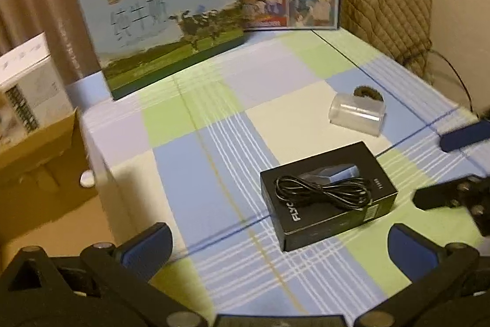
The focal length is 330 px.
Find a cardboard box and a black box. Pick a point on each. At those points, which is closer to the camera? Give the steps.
Cardboard box: at (162, 11), depth ≈ 48.1 cm
Black box: at (300, 227), depth ≈ 30.4 cm
Depths: 30.4 < 48.1
Closer: black box
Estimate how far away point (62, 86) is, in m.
0.438
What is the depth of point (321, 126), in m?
0.462
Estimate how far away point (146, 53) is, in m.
0.506
